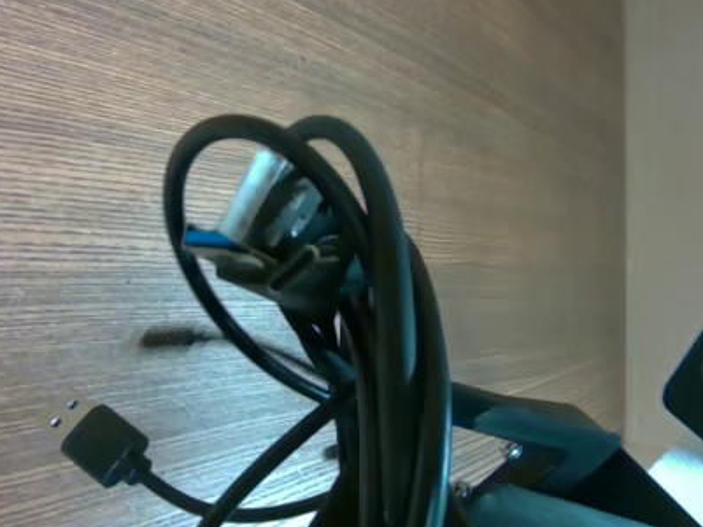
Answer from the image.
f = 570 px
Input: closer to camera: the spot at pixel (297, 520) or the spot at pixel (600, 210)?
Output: the spot at pixel (297, 520)
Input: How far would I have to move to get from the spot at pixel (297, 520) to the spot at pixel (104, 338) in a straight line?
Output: approx. 15.7 centimeters
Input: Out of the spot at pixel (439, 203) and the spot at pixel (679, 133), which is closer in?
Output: the spot at pixel (439, 203)
